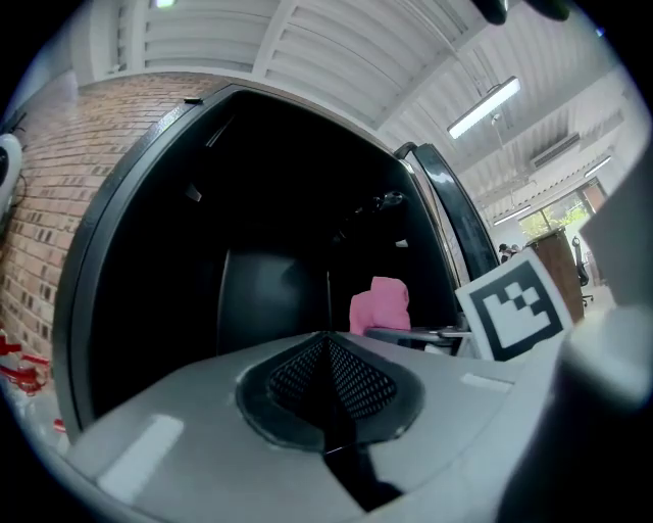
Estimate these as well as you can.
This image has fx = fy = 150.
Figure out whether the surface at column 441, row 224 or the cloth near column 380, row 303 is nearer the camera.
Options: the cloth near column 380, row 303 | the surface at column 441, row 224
the cloth near column 380, row 303
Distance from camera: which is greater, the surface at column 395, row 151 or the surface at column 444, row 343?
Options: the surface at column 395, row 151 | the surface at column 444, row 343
the surface at column 395, row 151
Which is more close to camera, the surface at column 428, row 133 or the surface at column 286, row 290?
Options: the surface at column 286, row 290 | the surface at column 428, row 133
the surface at column 286, row 290
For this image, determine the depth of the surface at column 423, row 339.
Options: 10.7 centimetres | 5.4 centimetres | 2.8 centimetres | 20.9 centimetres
10.7 centimetres
